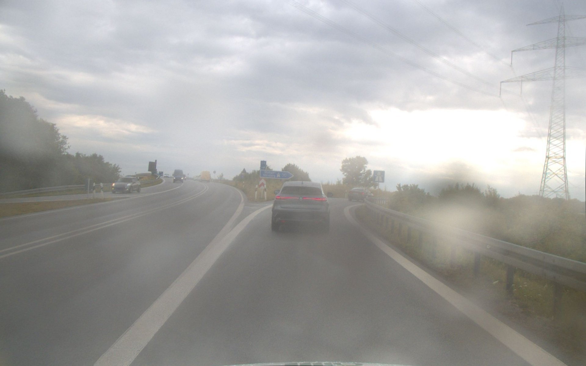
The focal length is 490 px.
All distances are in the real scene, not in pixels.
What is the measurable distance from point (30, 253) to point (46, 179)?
53632mm

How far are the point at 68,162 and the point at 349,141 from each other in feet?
161

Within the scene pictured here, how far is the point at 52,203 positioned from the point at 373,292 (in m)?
25.1

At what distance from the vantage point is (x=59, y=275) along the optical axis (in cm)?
754

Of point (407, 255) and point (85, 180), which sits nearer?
point (407, 255)

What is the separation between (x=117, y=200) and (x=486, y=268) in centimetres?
2671

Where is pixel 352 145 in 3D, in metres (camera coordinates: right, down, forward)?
(4.05, -2.40, 36.40)

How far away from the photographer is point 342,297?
6.55 m

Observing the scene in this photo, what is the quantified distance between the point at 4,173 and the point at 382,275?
168ft

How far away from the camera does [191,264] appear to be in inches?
331

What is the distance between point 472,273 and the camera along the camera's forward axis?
28.6ft

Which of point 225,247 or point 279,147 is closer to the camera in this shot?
point 225,247

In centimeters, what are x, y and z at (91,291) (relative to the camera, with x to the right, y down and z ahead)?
(-276, 142, 658)

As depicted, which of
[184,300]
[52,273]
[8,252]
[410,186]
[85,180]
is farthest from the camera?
[410,186]

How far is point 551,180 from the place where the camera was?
6.43 meters

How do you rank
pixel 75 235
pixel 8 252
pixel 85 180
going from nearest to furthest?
pixel 8 252
pixel 75 235
pixel 85 180

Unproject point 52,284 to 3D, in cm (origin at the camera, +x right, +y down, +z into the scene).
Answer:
(-353, 143, 708)

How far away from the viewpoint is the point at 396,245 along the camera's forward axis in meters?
12.8

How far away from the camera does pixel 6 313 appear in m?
5.48

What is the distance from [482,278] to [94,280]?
6.31m

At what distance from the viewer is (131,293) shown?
6505 millimetres

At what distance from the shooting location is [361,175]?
36.4 metres

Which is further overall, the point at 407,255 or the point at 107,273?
the point at 407,255
